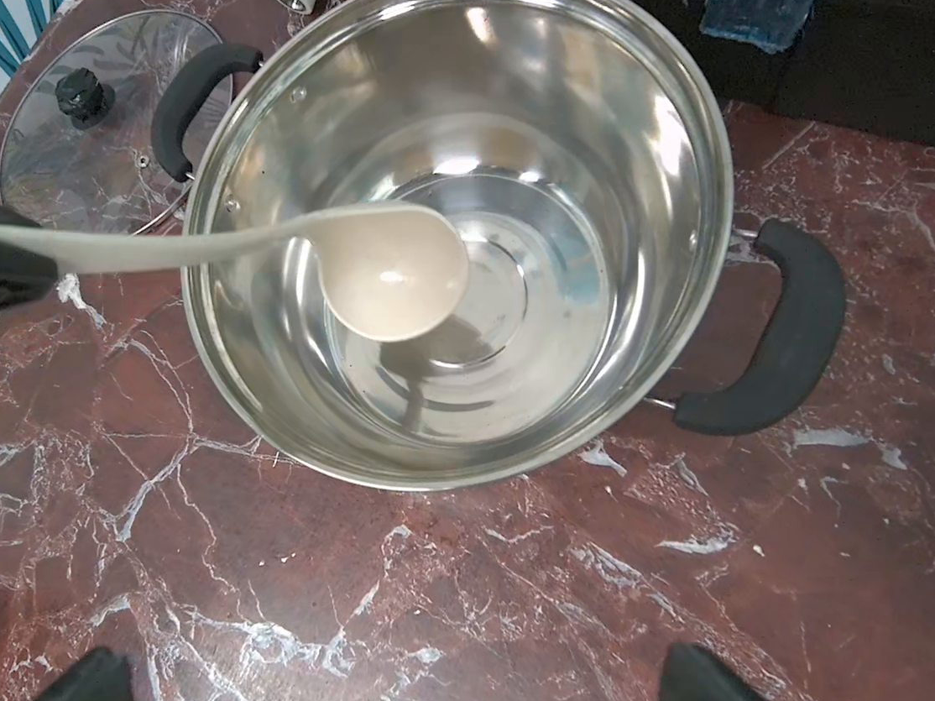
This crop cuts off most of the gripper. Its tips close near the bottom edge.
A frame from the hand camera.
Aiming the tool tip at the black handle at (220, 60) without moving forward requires 10 centimetres to the left and 8 centimetres up.
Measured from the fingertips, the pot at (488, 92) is 31 centimetres away.
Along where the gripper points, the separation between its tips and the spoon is 24 centimetres.
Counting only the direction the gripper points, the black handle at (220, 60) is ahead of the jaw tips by 30 centimetres.
